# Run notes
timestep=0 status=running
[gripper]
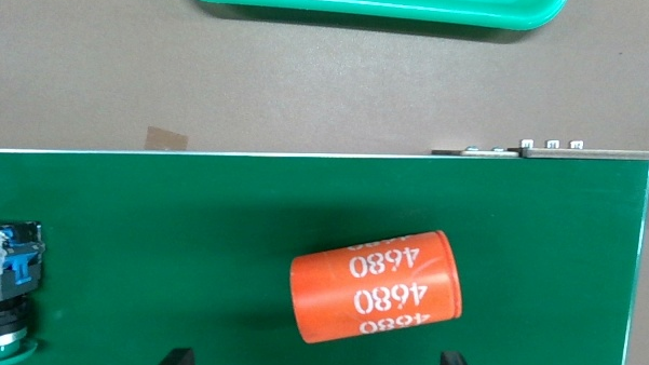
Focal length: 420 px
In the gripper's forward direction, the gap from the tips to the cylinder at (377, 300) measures 0.034m.
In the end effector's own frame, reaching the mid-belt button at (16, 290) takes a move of 0.169m left, 0.009m up and 0.064m forward.
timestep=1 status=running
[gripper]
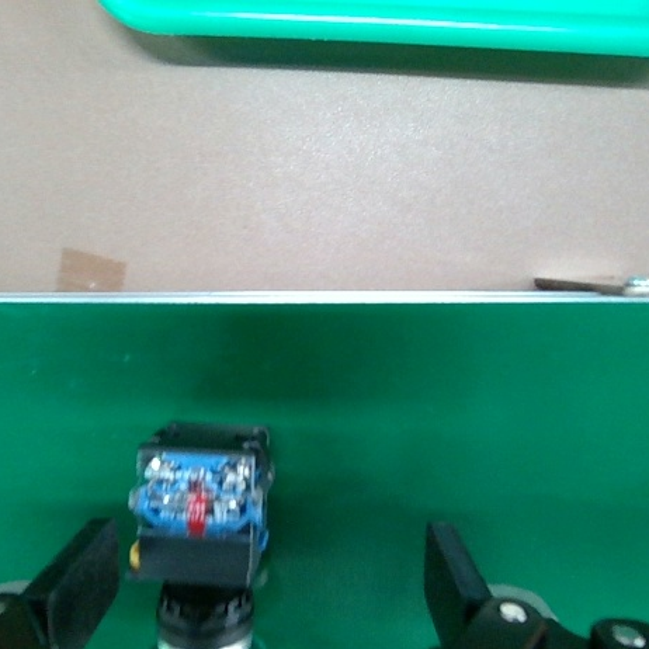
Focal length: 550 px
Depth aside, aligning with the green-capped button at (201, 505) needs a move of 0.018m left and 0.019m up.
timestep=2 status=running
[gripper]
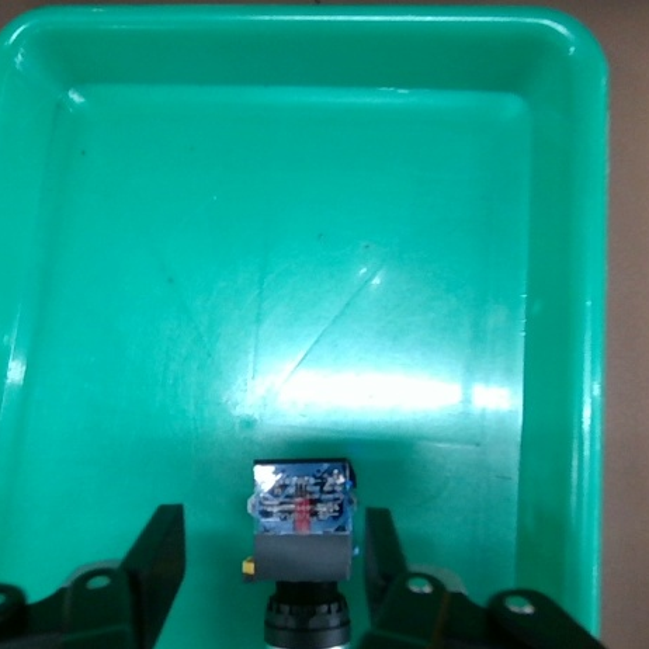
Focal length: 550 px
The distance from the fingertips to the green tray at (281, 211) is 0.132m.
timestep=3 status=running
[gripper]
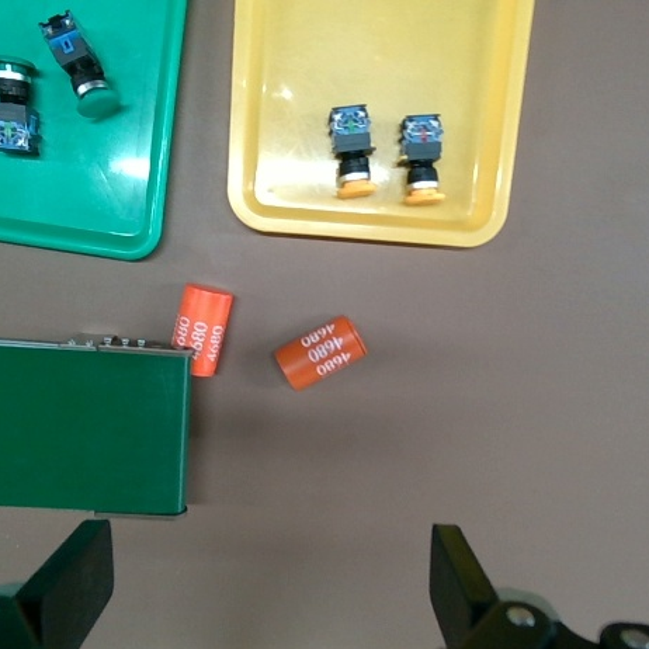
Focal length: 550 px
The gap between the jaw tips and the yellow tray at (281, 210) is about 0.403m.
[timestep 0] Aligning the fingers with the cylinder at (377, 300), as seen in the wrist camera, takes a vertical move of 0.013m up.
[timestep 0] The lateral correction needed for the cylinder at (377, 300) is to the right.
